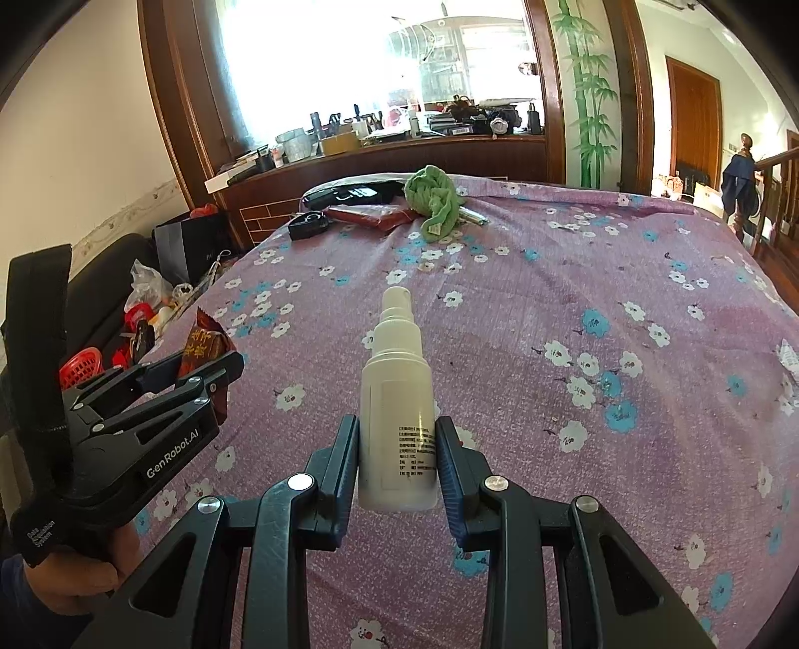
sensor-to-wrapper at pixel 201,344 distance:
169 mm
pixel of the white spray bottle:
396,399
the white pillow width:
No white pillow in view
